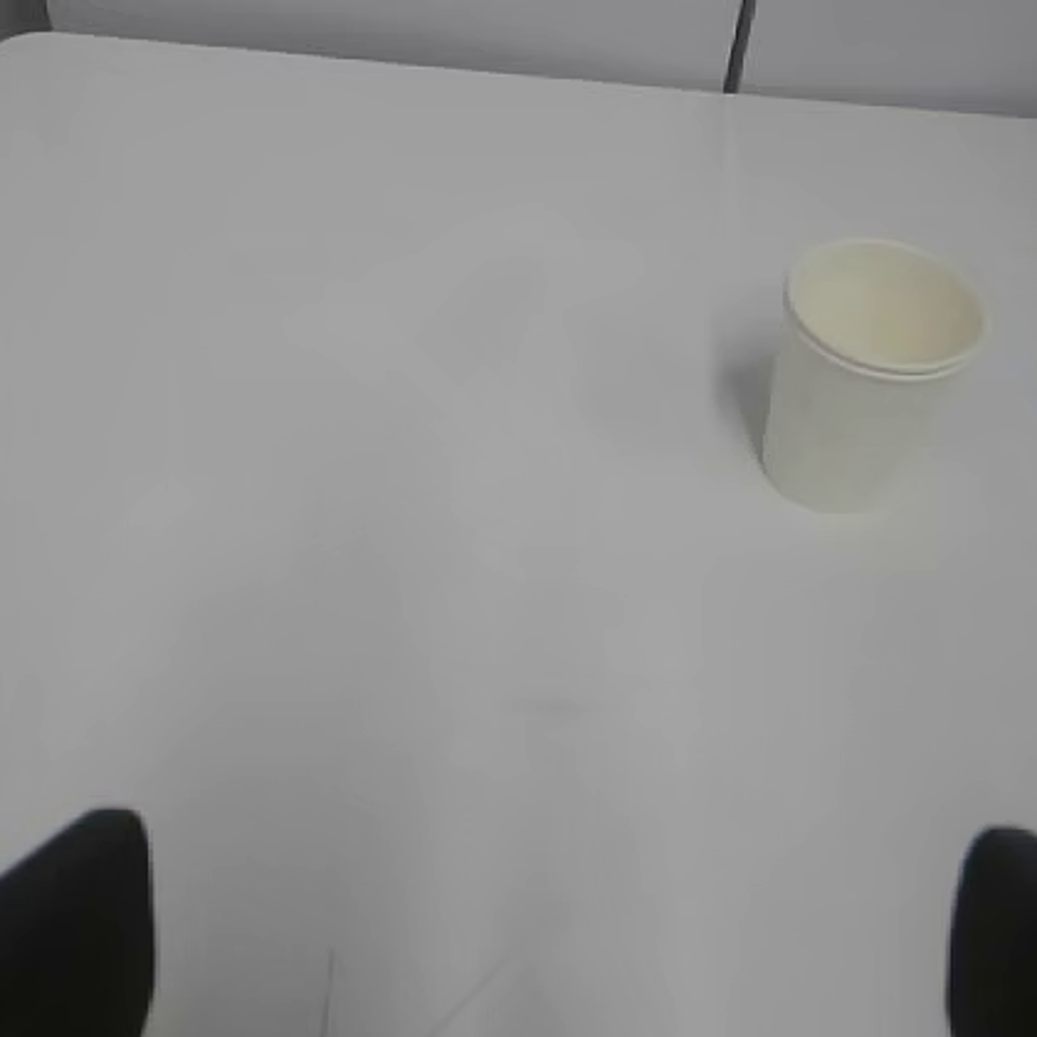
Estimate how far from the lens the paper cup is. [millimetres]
473
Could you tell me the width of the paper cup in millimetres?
56
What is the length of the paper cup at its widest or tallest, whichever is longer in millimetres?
102
